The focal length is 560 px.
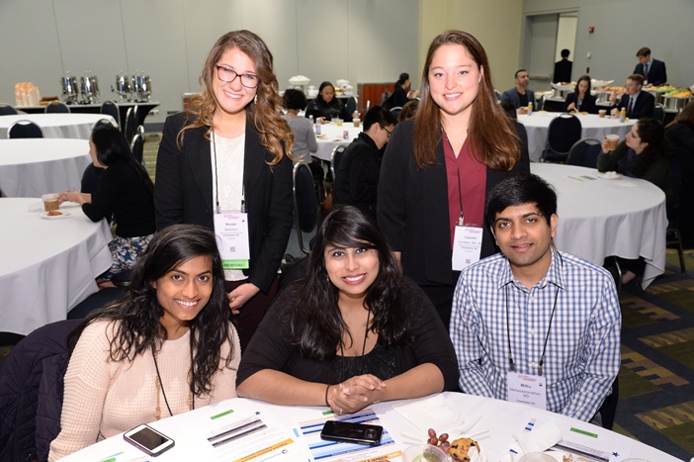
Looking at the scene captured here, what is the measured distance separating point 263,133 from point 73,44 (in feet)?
36.9

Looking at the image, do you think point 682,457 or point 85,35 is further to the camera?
point 85,35

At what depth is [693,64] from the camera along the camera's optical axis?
34.8 ft

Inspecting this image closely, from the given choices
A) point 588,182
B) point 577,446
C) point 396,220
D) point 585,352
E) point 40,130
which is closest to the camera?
point 577,446

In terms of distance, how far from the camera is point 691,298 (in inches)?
162

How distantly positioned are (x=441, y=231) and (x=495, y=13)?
14013 millimetres

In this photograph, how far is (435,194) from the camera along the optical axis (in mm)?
2064

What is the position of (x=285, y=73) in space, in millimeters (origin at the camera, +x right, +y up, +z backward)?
(-1477, 3758, -13383)

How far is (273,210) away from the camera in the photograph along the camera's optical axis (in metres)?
2.24

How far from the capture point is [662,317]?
12.6ft

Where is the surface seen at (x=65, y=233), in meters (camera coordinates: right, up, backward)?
(-1.49, -0.02, -2.96)

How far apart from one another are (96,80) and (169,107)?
213cm

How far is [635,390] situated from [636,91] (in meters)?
6.59

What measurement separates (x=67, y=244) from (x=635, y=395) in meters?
3.03

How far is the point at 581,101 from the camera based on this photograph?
9250 millimetres

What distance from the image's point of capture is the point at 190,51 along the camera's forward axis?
1251 centimetres

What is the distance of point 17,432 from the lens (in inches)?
60.1

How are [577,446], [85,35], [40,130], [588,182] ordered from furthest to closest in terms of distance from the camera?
[85,35]
[40,130]
[588,182]
[577,446]

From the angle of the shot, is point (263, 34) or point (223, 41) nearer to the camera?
point (223, 41)

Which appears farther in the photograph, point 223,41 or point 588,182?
point 588,182

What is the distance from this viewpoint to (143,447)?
1311 millimetres

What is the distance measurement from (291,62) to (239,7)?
1671 millimetres

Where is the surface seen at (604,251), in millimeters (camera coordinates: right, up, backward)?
(1575, -127, -3424)
